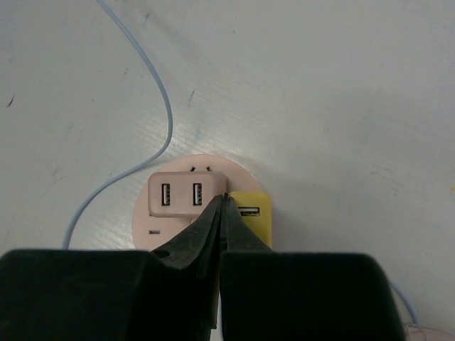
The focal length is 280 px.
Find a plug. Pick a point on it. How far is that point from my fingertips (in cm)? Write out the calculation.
Where the fingertips would meet: at (223, 203), depth ≈ 14.9 cm
Plug: at (178, 193), depth ≈ 15.4 cm
Ahead = object depth − fingertip depth = 15.4 − 14.9 = 0.5 cm
Right of the fingertips ≈ -2.5 cm
Down from the fingertips ≈ -0.5 cm
Distance = √(ahead² + right² + down²) = √(0.5² + (-2.5)² + (-0.5)²) = 2.6 cm
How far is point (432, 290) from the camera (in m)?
0.209
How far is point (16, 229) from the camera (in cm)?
23.5
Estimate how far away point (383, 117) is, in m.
0.227
